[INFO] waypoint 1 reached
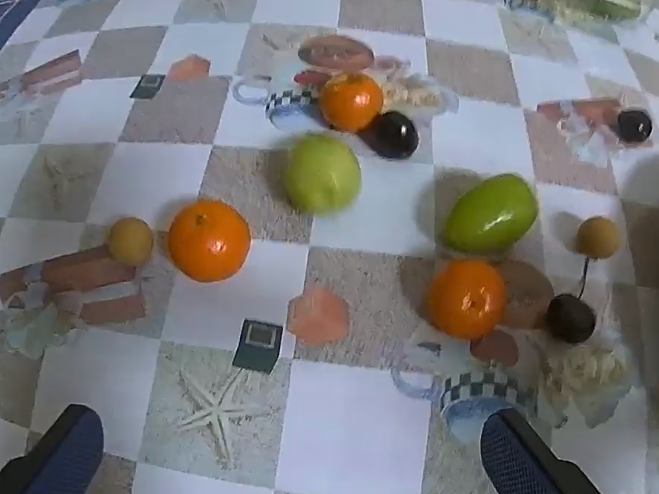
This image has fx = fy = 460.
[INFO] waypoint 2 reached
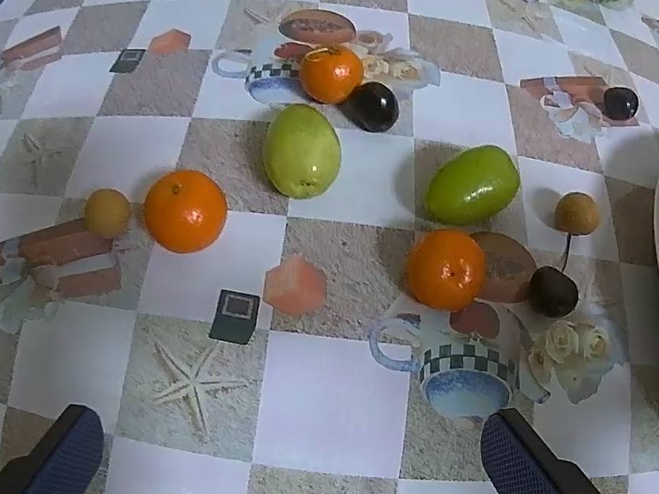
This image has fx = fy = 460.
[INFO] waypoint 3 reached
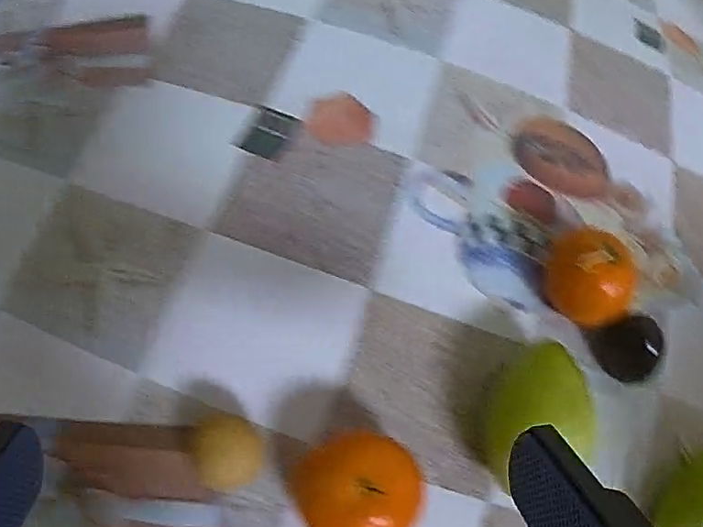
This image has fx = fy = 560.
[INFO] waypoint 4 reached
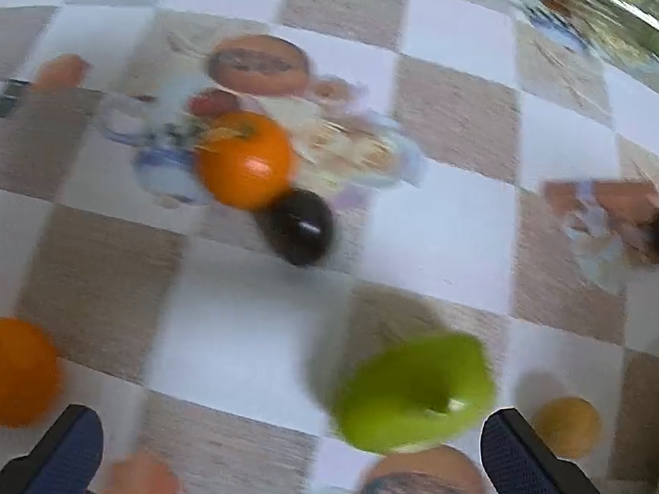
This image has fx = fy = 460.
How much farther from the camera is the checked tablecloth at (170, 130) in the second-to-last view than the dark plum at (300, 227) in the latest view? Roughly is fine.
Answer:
8 cm.
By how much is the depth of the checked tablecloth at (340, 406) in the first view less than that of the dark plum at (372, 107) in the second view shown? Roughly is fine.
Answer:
3 cm.
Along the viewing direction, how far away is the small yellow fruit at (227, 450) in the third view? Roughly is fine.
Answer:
17 cm.
